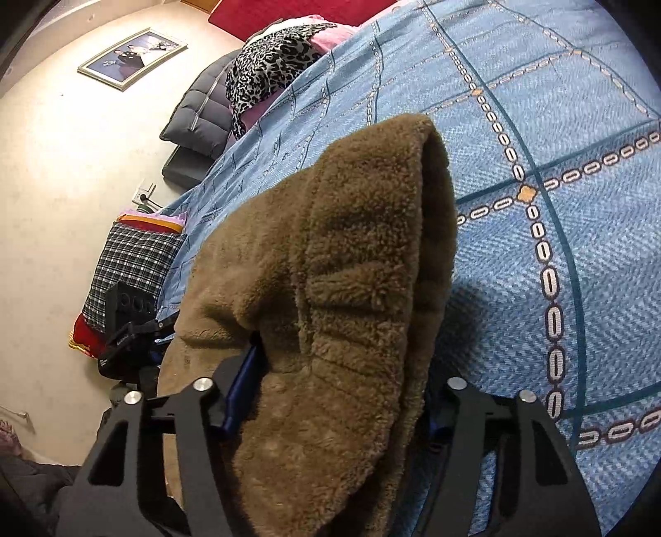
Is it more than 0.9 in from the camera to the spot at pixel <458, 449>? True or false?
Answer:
True.
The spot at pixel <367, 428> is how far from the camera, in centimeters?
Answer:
~6.0 cm.
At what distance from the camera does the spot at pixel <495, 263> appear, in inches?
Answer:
~3.9 in.
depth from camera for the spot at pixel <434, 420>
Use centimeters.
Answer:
~6.4 cm.
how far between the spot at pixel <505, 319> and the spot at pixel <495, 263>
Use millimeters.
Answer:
~29 mm.
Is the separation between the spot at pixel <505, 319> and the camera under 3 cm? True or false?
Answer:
False.
